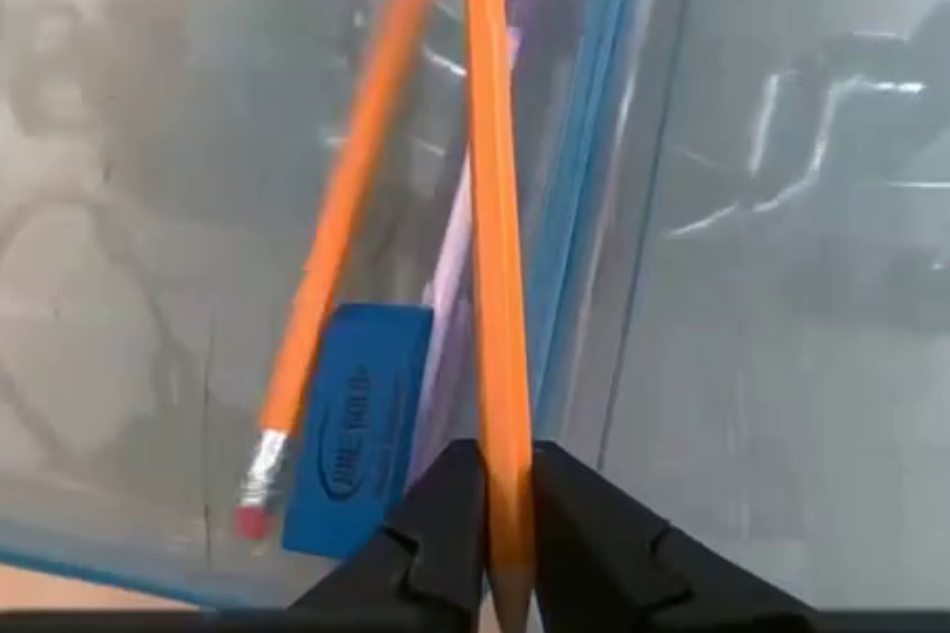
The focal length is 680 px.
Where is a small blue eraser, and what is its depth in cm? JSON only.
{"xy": [359, 420], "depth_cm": 13.3}
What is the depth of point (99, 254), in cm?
15.9
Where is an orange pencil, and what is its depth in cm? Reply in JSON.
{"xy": [290, 369], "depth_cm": 13.8}
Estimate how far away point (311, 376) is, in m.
0.139
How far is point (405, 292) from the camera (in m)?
0.150
